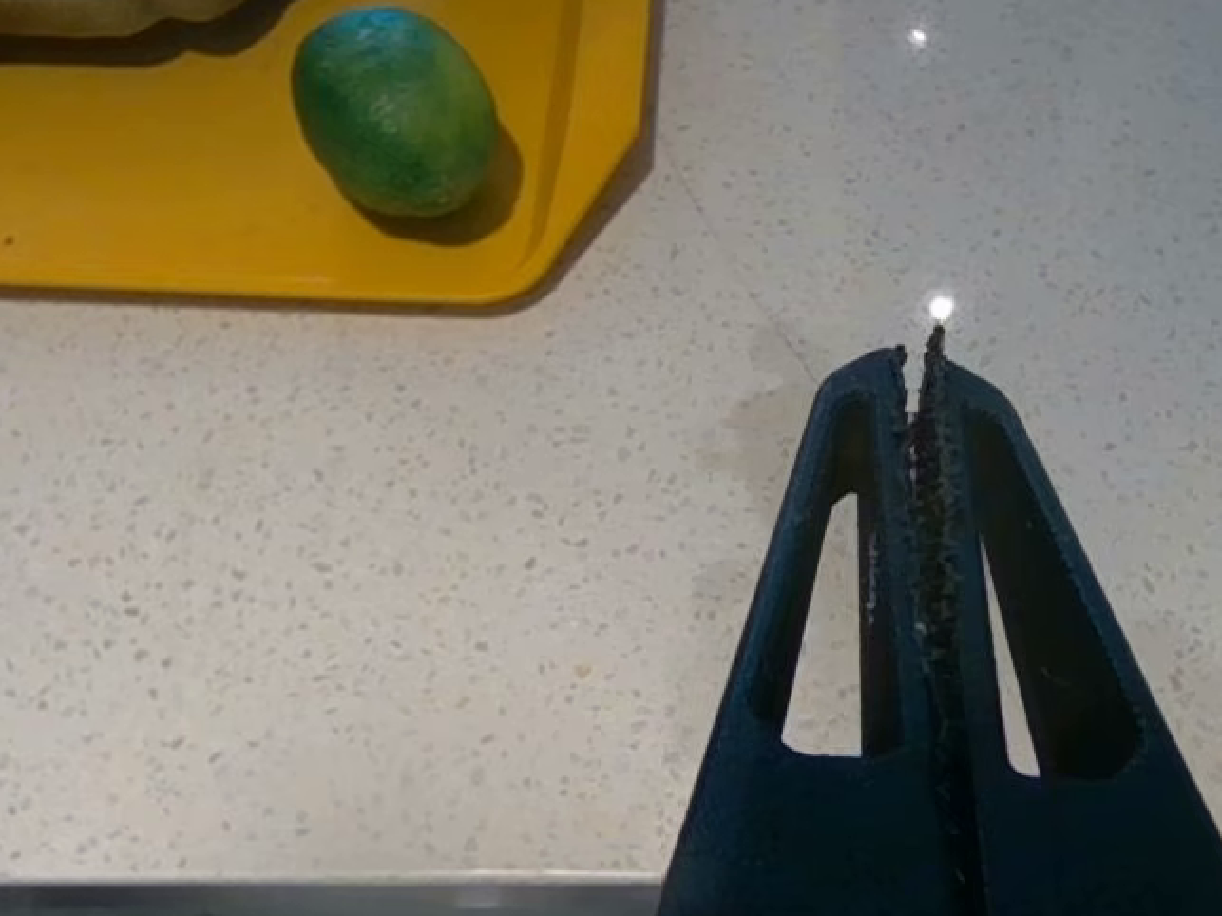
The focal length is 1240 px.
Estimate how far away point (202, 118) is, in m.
0.45
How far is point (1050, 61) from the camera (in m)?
0.48
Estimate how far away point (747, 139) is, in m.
0.46
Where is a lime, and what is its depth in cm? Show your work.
Location: (390, 90)
Edge pixels: (346, 12), (446, 211)
Span in pixels = √((446 − 346)² + (211 − 12)²) = 223 px
Physical span ≈ 7.0 cm
Depth = focal length × physical span / span in pixels = 1240 × 7.0 / 223 = 38.9 cm
